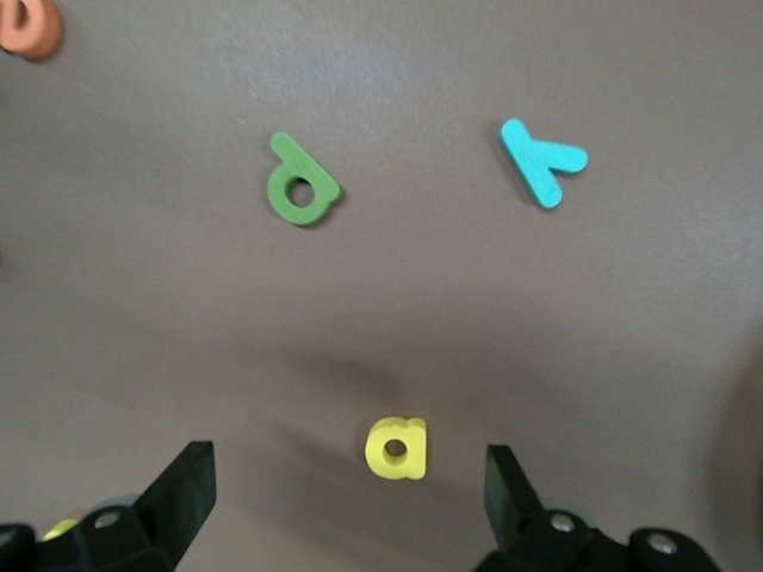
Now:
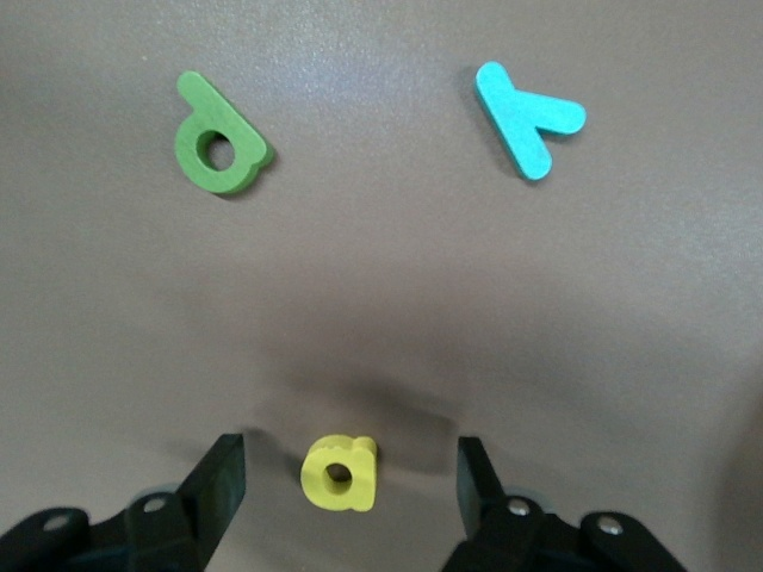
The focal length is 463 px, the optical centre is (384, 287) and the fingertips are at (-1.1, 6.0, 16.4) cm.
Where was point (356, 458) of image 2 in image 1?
[410, 434]
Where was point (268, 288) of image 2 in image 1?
[337, 299]
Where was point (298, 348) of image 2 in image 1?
[361, 347]
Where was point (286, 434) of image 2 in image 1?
[353, 416]
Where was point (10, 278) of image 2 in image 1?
[129, 296]
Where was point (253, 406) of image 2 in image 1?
[325, 395]
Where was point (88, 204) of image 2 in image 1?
[194, 235]
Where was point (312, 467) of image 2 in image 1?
[375, 443]
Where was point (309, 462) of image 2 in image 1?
[372, 439]
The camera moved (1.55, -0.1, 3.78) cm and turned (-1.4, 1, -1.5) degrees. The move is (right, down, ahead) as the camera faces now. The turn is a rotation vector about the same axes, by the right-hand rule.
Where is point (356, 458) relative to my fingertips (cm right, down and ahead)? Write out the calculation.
In image 1: (410, 434)
Lens distortion: small
With the camera's turn undone = (410, 434) rotated by (1.4, -1, 1.5) degrees = (398, 422)
Disparity in x = 398 - 356 = 42 px
Pixels from centre = 398 - 384 = 14 px
Depth = (focal length * move right - pixels from centre * move ahead) / disparity = (463 * 1.55 - 14 * 3.78) / 42 = (717.65 - 52.92) / 42 = 664.73 / 42 = 15.8 cm
Right of the camera = (x - centre x) * depth / focal length = (356 - 384) * 15.8 / 463 = -1.0 cm
Down from the camera = (y - centre y) * depth / focal length = (458 - 287) * 15.8 / 463 = 5.8 cm
From the fingertips = (right, down, depth) - fingertips = (-1.0, 5.8, 15.8) - (-1.1, 6.0, 16.4) = (0.1, -0.2, -0.6) cm
If I closed now, would that point be between the fingertips? yes
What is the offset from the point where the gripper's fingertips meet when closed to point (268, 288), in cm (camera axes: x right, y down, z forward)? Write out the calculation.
In image 1: (337, 299)
Lens distortion: small
With the camera's turn undone = (337, 299) rotated by (1.4, -1, 1.5) degrees = (329, 286)
Disparity in x = 329 - 268 = 61 px
Pixels from centre = 329 - 384 = -55 px
Depth = (focal length * move right - pixels from centre * move ahead) / disparity = (463 * 1.55 - (-55) * 3.78) / 61 = (717.65 - (-207.9)) / 61 = 925.55 / 61 = 15.2 cm
Right of the camera = (x - centre x) * depth / focal length = (268 - 384) * 15.2 / 463 = -3.8 cm
Down from the camera = (y - centre y) * depth / focal length = (288 - 287) * 15.2 / 463 = 0.0 cm
From the fingertips = (right, down, depth) - fingertips = (-3.8, 0.0, 15.2) - (-1.1, 6.0, 16.4) = (-2.7, -6.0, -1.2) cm
If I closed now, would that point be between the fingertips? no
